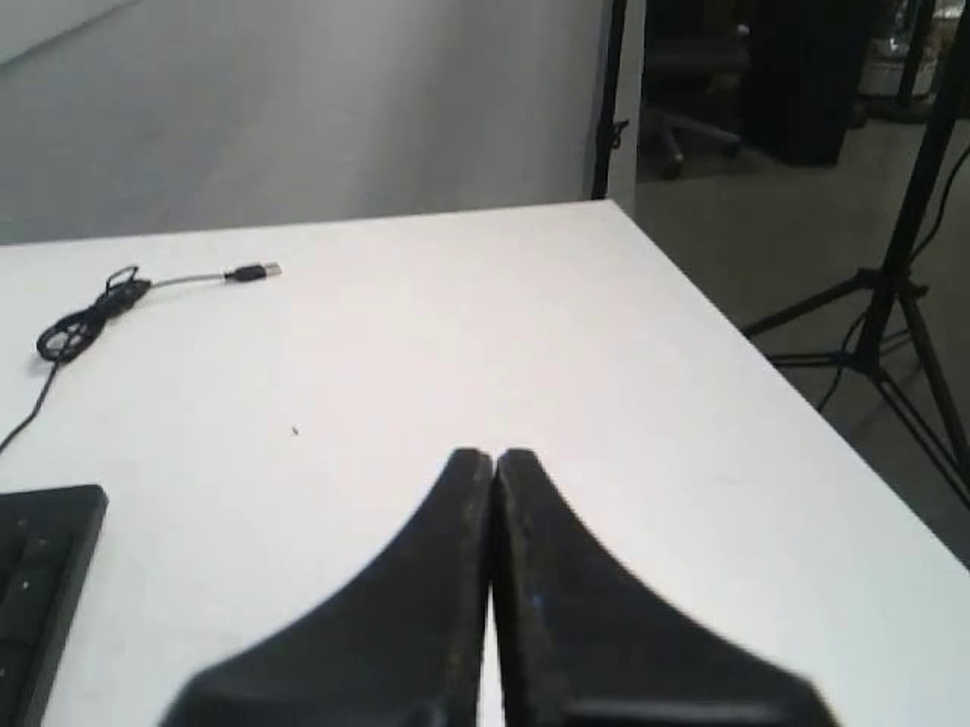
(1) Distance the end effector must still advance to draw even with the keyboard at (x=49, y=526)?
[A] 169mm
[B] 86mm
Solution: A
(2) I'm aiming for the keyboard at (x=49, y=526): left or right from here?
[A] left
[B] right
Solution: A
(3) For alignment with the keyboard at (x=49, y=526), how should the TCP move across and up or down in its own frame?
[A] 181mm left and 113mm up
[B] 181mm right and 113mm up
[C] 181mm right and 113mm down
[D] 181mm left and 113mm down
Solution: D
